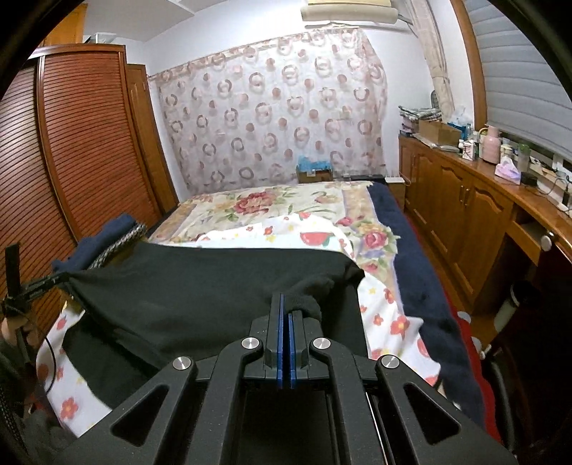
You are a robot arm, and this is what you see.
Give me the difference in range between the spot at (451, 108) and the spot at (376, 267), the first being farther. The spot at (451, 108) is farther by 0.46 m.
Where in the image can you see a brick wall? I don't see the brick wall anywhere in the frame.
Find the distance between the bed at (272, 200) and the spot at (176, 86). Just about 1.69 m.
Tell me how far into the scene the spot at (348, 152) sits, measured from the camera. Looks like 1.87 m.
